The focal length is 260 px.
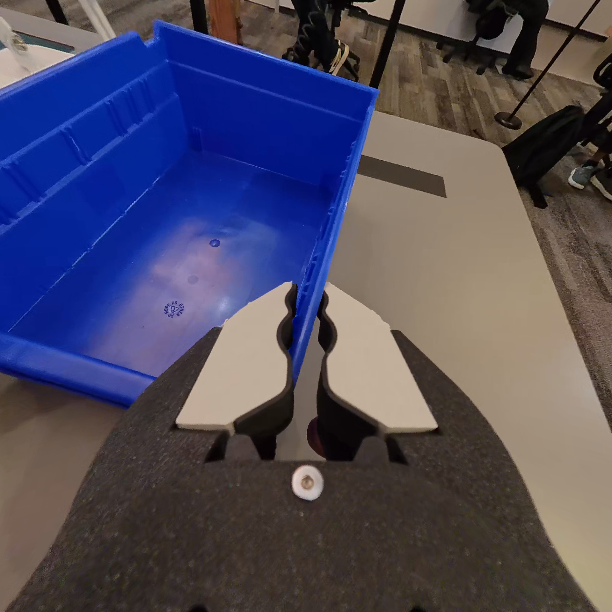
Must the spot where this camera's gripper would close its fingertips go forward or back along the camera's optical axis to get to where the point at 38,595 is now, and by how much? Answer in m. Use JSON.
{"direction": "back", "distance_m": 0.104}

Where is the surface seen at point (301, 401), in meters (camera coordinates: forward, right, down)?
(0.189, -0.003, 0.070)

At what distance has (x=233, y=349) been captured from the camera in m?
0.08

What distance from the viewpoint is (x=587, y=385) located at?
233 mm

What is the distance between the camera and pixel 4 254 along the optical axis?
0.529ft

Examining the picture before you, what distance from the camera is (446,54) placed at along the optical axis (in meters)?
2.99

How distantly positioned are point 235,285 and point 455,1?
15.223 feet

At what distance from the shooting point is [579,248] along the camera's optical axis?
156.1 cm

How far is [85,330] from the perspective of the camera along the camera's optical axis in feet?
0.61

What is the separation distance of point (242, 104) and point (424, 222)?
23.7 cm

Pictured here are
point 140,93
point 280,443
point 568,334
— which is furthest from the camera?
point 568,334

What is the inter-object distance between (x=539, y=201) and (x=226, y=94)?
222.7 cm

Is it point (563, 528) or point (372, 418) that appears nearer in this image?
point (372, 418)

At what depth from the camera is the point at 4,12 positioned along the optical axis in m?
0.40

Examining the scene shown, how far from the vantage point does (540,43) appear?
303.1 cm

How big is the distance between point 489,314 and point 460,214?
0.487 feet

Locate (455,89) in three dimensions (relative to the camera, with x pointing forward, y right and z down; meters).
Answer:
(2.509, 1.459, -2.113)

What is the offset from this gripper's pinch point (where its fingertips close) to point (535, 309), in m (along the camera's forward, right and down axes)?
(0.126, 0.240, 0.014)

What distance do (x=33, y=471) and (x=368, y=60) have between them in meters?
3.54

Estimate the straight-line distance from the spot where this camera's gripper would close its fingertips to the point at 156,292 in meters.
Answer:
0.14

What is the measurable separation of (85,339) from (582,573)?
36.4 cm

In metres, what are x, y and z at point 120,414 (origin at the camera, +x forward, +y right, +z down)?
(0.168, -0.121, 0.071)

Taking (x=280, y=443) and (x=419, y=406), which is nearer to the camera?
(x=419, y=406)

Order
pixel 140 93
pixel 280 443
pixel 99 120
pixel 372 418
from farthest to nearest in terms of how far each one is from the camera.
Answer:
1. pixel 140 93
2. pixel 99 120
3. pixel 280 443
4. pixel 372 418

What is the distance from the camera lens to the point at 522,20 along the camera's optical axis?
2.82 m

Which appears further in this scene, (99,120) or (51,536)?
(99,120)

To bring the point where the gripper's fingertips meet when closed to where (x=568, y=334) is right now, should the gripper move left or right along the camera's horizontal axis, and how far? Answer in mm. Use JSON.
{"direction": "right", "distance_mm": 264}
